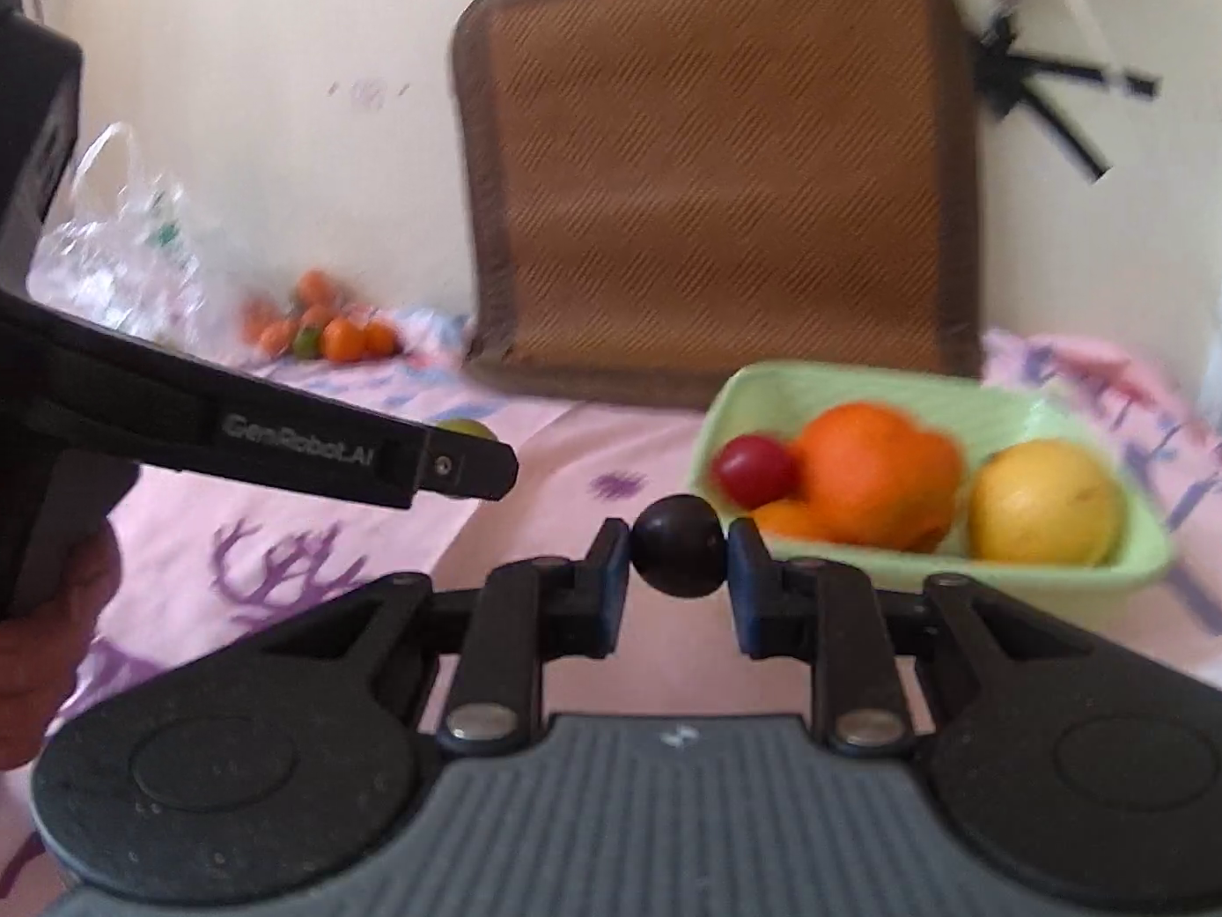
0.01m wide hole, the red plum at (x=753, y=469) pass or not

No

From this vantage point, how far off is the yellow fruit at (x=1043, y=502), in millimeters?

200mm

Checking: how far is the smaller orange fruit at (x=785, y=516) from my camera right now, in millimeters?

212mm

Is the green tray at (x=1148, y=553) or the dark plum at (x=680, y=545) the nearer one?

The dark plum

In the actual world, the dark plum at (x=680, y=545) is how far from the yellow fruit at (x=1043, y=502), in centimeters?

14.6cm

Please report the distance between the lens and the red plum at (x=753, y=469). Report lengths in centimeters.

22.6cm

